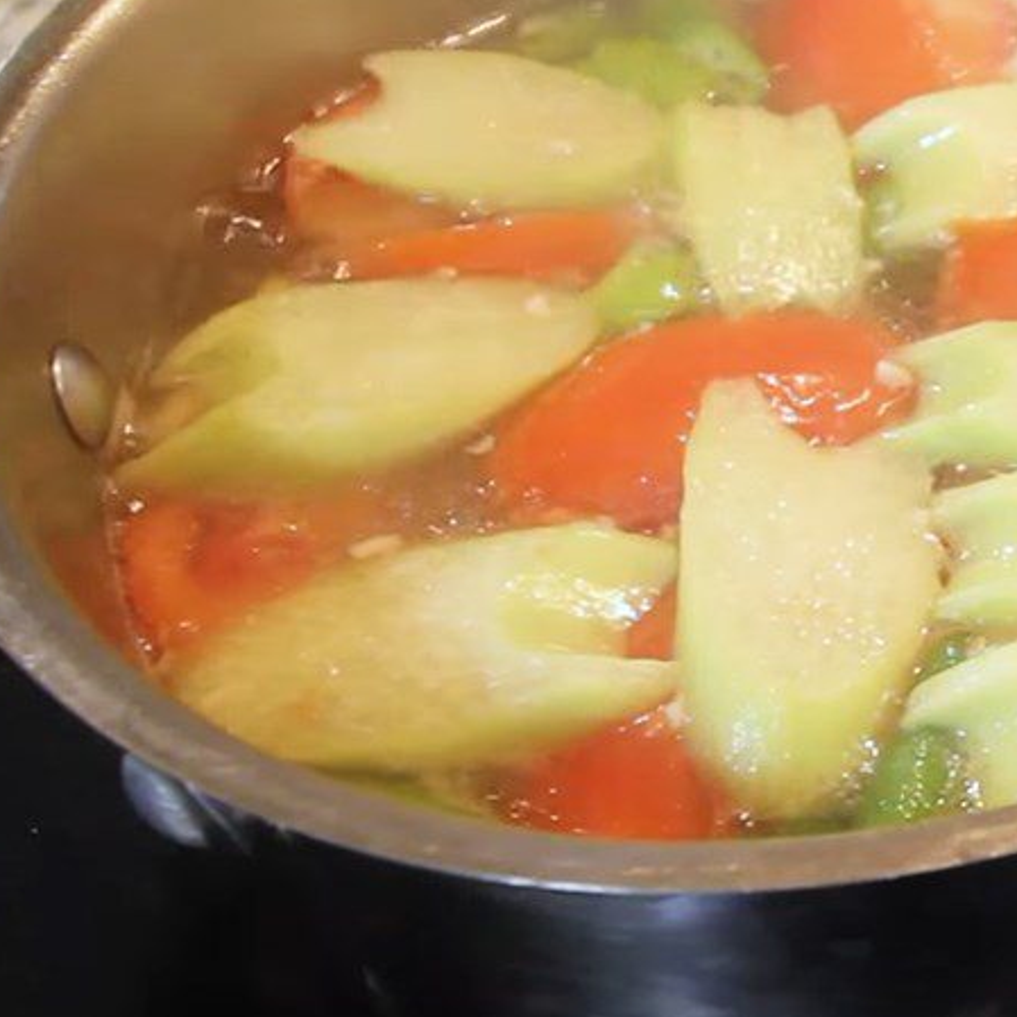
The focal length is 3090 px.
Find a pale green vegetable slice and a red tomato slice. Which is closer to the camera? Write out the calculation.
Pale green vegetable slice: at (442, 651), depth ≈ 42.6 cm
Red tomato slice: at (499, 248), depth ≈ 49.4 cm
Depths: 42.6 < 49.4
Answer: pale green vegetable slice
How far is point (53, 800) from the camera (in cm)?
47.4
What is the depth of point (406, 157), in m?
0.51
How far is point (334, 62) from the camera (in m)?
0.53
